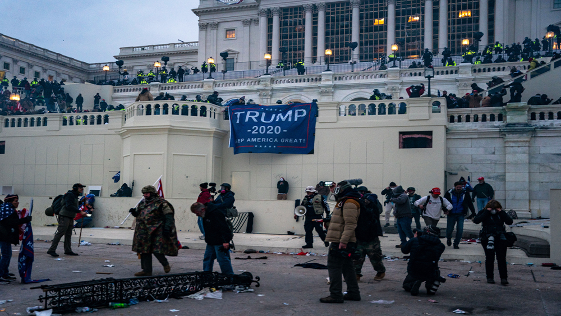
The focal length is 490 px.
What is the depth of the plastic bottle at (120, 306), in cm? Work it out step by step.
Opposite edges: (108, 305), (129, 305)
Physical size ≈ 27.6 cm
Apparent size = 129 - 108 = 21 px
Distance from the camera = focal length * physical size / apparent size = 490 * 27.6 / 21 = 644.0 cm
